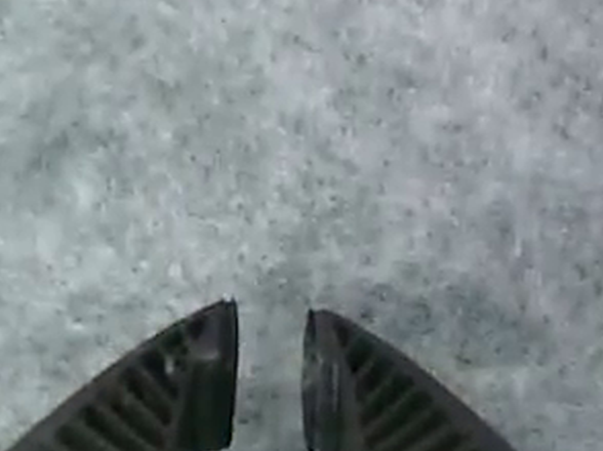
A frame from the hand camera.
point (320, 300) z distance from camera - 14.7 centimetres.
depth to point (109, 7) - 14.9 centimetres.
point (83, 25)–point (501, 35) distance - 6.9 centimetres.
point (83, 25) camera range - 14.9 centimetres.
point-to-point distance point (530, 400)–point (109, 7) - 9.3 centimetres.
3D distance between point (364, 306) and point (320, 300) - 0.7 centimetres.
